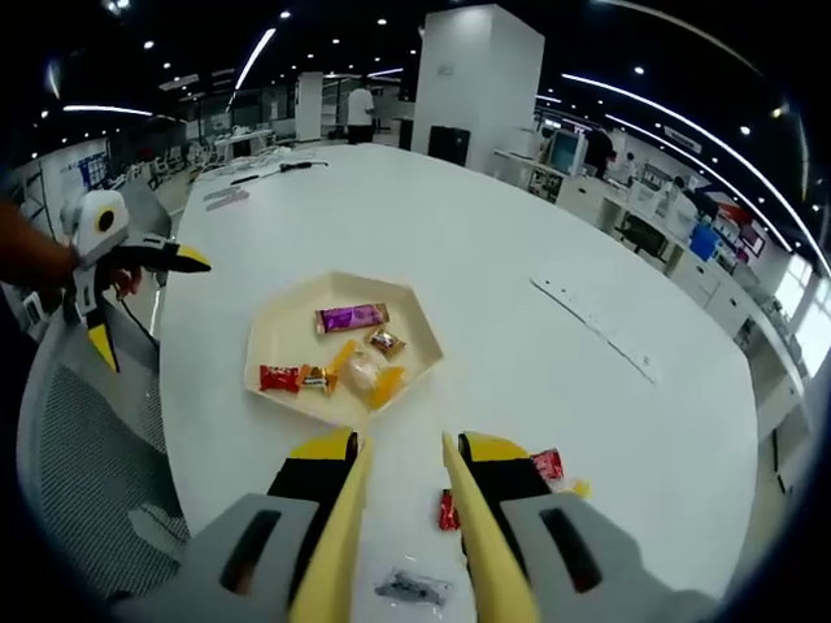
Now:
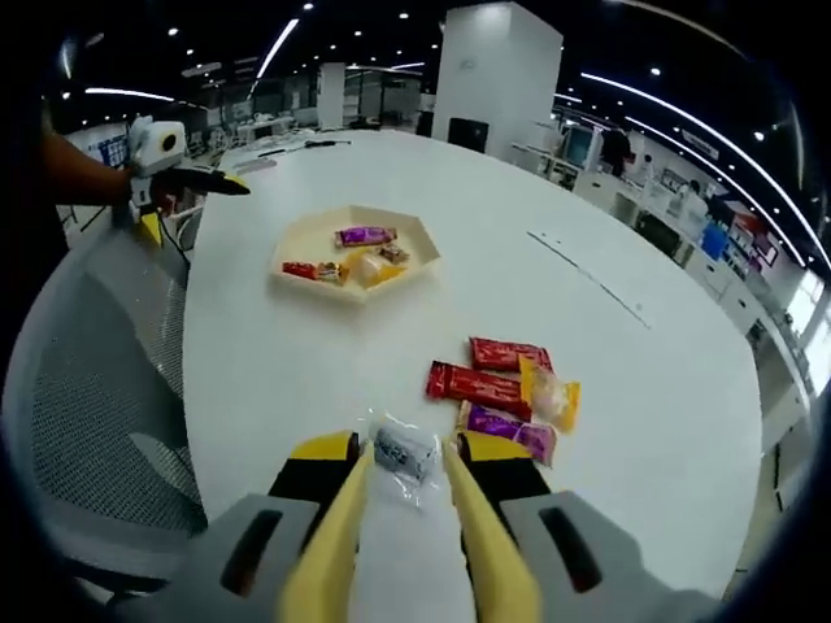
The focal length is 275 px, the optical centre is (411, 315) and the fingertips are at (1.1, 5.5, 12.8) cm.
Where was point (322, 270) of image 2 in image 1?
[307, 378]
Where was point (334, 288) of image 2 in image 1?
[322, 407]
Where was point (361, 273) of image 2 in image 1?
[352, 382]
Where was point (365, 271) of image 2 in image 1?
[357, 382]
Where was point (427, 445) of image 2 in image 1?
[444, 579]
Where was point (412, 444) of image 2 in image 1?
[429, 580]
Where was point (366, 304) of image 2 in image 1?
[363, 428]
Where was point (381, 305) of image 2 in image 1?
[379, 425]
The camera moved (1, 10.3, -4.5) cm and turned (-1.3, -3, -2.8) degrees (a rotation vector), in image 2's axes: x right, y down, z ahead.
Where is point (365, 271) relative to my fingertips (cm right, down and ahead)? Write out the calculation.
Same point in image 1: (357, 382)
Lens distortion: small
Without the rotation = (357, 382) rotated by (1.3, 3, 2.8) degrees = (369, 373)
Parallax in y = 373 − 271 = 102 px
Pixels from centre = 373 − 315 = 58 px
Depth = (focal length × move down − pixels from centre × move ahead) / parallax = (275 × 10.3 − 58 × (-4.5)) / 102 = (2832.5 − (-261)) / 102 = 3093.5 / 102 = 30.3 cm
Right of the camera = (x − centre x) × depth / focal length = (365 − 411) × 30.3 / 275 = -5.1 cm
Down from the camera = (y − centre y) × depth / focal length = (271 − 315) × 30.3 / 275 = -4.8 cm
From the fingertips = (right, down, depth) − fingertips = (-5.1, -4.8, 30.3) − (1.1, 5.5, 12.8) = (-6.2, -10.3, 17.5) cm
Would closing now pinch that exact spot? no
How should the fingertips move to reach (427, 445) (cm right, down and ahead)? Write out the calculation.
Same point in image 1: (444, 579)
Lens distortion: too large to triangulate
Depth by eye ≈ 18.7 cm
Right of the camera ≈ 1.2 cm
Down from the camera ≈ 9.6 cm
From the fingertips = (right, down, depth) − fingertips = (1.2, 9.6, 18.7) − (1.1, 5.5, 12.8) = (0.1, 4.1, 5.9) cm
Would closing now pinch that exact spot? no
